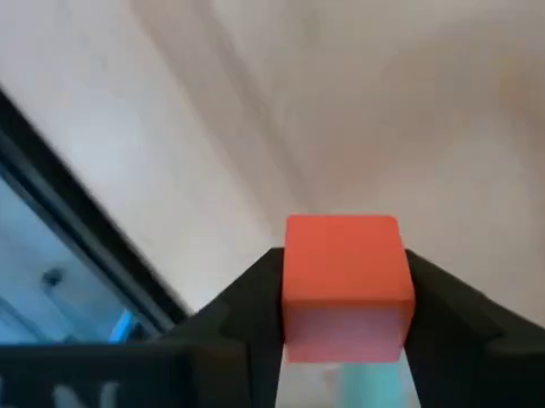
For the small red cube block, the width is 3 cm.
